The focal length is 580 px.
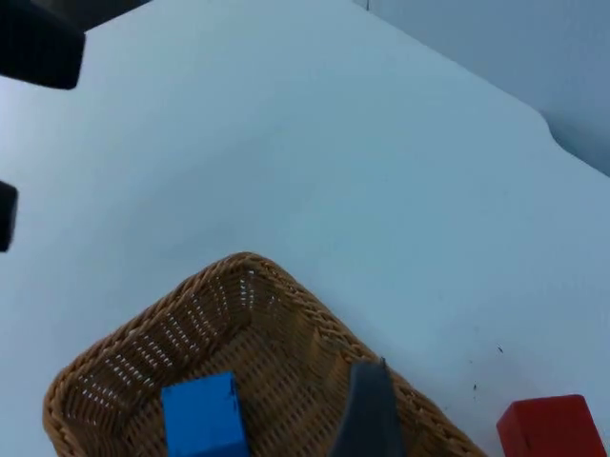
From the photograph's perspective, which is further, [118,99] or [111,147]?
[118,99]

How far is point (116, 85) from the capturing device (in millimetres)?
678

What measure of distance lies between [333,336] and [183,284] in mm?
121

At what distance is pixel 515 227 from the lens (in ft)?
1.78

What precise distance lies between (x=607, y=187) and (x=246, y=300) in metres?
0.37

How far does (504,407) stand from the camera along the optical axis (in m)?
0.44

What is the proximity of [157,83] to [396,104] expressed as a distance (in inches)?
10.88

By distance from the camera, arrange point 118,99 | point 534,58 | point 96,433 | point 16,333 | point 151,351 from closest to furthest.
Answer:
point 96,433 → point 151,351 → point 16,333 → point 534,58 → point 118,99

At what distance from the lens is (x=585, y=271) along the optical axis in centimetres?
51.3

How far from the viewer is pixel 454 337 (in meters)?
0.48

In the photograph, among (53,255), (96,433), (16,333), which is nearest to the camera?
(96,433)

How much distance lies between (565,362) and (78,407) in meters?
0.37

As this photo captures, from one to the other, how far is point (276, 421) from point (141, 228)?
23.1cm

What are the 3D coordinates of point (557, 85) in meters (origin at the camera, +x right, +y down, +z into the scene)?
(0.258, -0.163, 0.598)

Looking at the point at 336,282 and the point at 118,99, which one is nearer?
the point at 336,282

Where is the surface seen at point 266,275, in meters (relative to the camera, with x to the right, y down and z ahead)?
(-0.029, 0.024, 0.447)

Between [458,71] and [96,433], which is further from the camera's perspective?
[458,71]

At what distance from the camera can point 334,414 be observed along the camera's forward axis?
434 millimetres

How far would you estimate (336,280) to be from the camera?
51.4cm

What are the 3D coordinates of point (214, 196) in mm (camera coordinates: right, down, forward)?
(-88, -48, 575)

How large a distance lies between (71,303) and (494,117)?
46.4cm

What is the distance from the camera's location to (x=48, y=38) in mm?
195

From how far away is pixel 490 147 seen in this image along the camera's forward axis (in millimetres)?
605
